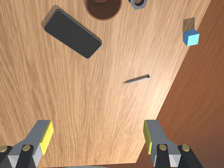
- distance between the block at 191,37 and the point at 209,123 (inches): 84.0
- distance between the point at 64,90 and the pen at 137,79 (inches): 9.8
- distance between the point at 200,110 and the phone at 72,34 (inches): 78.5
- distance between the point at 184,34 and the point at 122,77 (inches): 8.9
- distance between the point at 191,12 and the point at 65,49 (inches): 13.9
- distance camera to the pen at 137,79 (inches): 23.5
